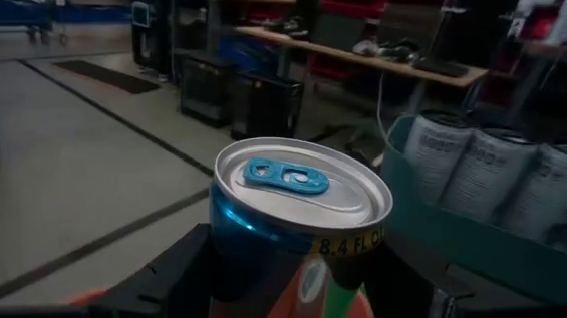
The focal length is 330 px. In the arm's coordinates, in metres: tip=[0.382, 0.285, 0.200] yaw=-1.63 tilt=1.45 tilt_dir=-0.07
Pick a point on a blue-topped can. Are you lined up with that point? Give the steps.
Blue-topped can: pixel (298, 215)
Spot straight below the gripper: (280, 238)
Error right in the picture ~ 0.000 m
Error up in the picture ~ -0.020 m, ignoring height (the point only appears above the landing spot because of the viewpoint)
Picture right, in the arm's axes = (cos(yaw), sin(yaw)) = (cos(-1.63), sin(-1.63)) = (-0.059, -0.998)
Picture up, in the arm's axes = (-sin(yaw), cos(yaw)) = (0.998, -0.059)
Move = error right * picture right + error up * picture up = 0.000 * (-0.059, -0.998) + (-0.020) * (0.998, -0.059) = (-0.020, 0.001) m
New position = tip + move = (0.382, 0.285) + (-0.020, 0.001) = (0.362, 0.286) m
Distance to move = sqrt((-0.020)**2 + 0.001**2) = 0.02002 m
Lined up (within 0.02 m)? 0.02002 >= 0.02, so no
